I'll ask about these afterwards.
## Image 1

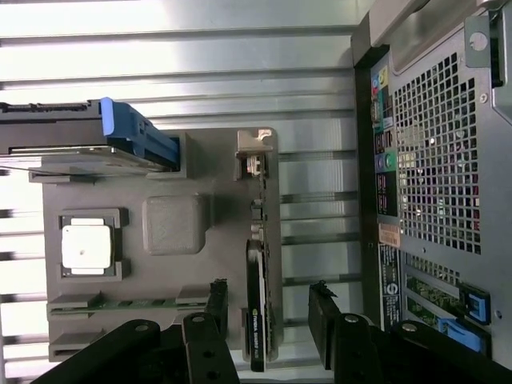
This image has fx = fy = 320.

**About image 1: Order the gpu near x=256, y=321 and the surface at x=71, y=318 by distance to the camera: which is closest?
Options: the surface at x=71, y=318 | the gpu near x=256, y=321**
the gpu near x=256, y=321

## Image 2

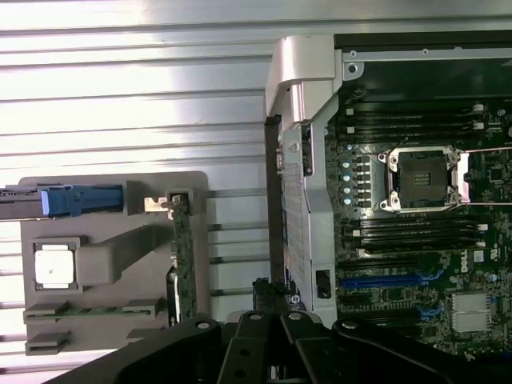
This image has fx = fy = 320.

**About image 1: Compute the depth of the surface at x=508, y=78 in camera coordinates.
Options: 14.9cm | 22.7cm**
14.9cm

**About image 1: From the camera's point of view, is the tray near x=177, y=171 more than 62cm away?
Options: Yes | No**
No

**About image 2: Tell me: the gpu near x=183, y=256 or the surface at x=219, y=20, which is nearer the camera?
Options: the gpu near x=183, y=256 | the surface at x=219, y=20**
the gpu near x=183, y=256

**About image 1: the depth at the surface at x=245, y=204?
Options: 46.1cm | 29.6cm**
29.6cm

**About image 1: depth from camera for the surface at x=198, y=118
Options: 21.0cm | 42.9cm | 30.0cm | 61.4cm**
30.0cm

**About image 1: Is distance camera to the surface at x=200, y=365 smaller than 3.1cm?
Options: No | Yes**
No

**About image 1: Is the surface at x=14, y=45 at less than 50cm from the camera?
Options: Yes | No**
Yes

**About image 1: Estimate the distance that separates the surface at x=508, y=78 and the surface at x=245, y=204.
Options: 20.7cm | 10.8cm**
20.7cm

